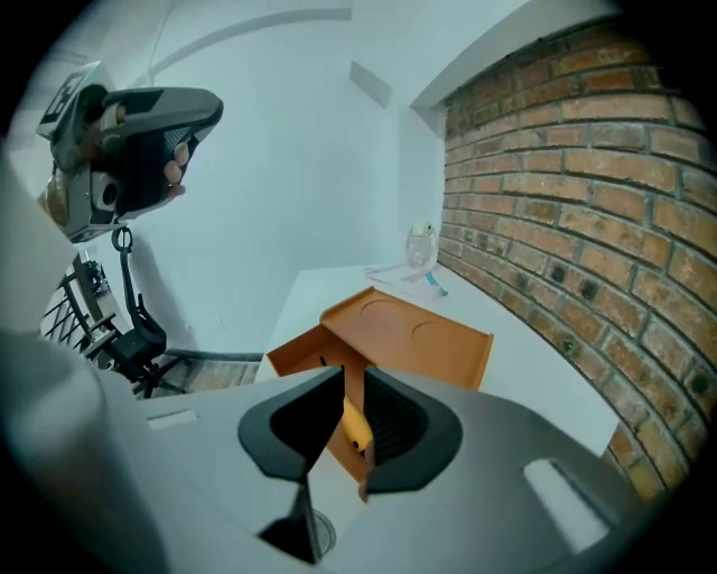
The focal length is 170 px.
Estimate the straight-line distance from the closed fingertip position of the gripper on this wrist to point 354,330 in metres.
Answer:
0.15

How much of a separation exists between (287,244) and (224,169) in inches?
19.07

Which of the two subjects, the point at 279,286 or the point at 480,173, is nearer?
the point at 480,173

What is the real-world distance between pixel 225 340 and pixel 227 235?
0.72 metres

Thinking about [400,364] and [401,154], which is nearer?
[400,364]

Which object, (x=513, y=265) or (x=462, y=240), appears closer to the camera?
(x=513, y=265)

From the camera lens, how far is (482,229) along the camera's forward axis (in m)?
0.45

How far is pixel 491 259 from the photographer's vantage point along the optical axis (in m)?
0.43

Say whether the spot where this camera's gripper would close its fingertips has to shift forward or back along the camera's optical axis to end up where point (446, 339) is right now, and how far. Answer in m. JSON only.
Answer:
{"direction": "forward", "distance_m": 0.116}

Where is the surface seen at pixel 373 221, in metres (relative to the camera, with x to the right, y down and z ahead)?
(0.080, -0.295, 0.766)

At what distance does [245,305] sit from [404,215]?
95.6 centimetres

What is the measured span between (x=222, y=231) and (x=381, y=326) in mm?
890

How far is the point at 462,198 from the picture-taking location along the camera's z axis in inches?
20.36

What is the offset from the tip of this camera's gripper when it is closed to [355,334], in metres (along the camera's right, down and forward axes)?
(0.006, 0.025, 0.144)

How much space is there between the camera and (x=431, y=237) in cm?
58.9

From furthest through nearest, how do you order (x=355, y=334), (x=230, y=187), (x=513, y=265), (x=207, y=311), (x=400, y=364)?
(x=207, y=311) > (x=230, y=187) > (x=513, y=265) > (x=355, y=334) > (x=400, y=364)

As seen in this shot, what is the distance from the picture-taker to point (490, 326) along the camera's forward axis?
1.080 ft

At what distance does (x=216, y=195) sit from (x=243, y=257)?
0.34 m

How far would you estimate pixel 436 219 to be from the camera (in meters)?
0.67

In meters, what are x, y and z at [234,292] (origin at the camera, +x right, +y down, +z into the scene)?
(-0.683, 0.046, 0.825)

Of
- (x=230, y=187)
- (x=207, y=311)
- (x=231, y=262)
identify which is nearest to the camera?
(x=230, y=187)

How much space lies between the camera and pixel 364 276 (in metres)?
0.61

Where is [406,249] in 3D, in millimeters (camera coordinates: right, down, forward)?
(211, -147, 694)

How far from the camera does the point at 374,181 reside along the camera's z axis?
27.39 inches

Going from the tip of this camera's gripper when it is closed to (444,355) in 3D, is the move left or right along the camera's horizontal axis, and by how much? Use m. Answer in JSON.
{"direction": "right", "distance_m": 0.124}

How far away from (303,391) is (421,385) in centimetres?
5.9

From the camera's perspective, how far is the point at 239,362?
3.405ft
